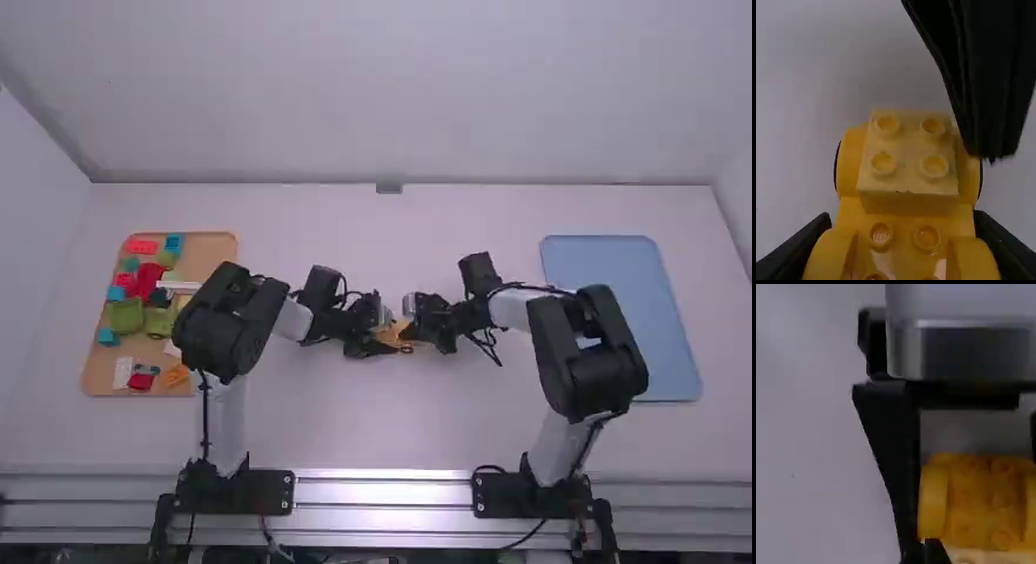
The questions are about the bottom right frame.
Input: Note to self: check how much farther the surface at (847, 418) is from the camera than the surface at (905, 554). (in centimetres) Format: JSON
Output: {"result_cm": 12.2}
Input: does the surface at (758, 368) exceed 33 centimetres in distance from the camera
Format: JSON
Output: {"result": false}
Input: distance from camera to the surface at (762, 314)? (in centimetres) Format: JSON
Output: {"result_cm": 27.6}
Input: depth of the surface at (924, 477)
(in centimetres) Format: JSON
Output: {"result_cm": 12.4}
Input: So how far away from us is the surface at (812, 507) in this picture? (in centimetres) Format: JSON
Output: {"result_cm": 17.0}
Input: Quick one: depth of the surface at (939, 471)? (in centimetres) Format: JSON
Output: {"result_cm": 12.5}
Input: how far apart the surface at (762, 314) and the surface at (847, 418)
(in centimetres) Format: JSON
Output: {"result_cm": 14.1}
